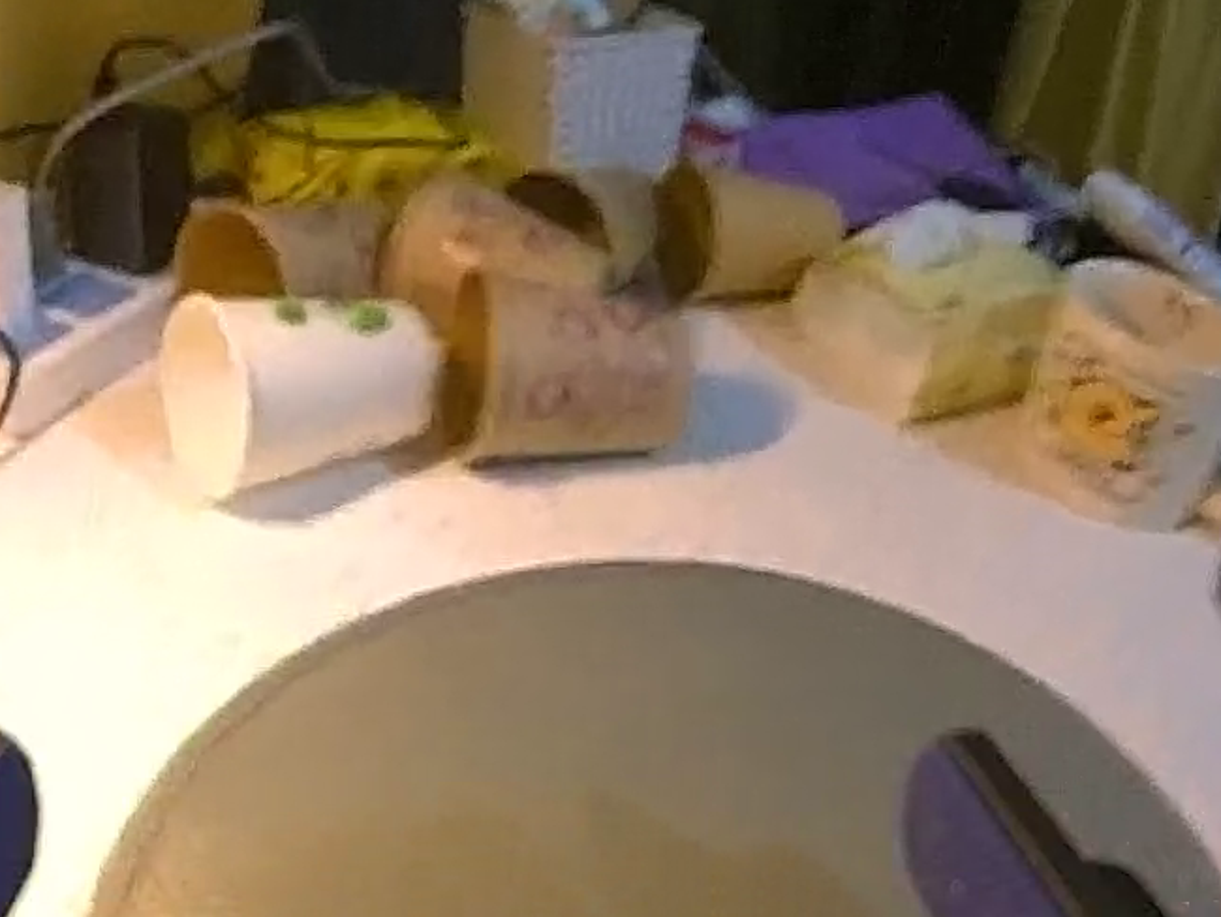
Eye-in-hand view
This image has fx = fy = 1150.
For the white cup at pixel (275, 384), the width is 0.06 metres.
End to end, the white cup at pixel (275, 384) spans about 0.10 metres.
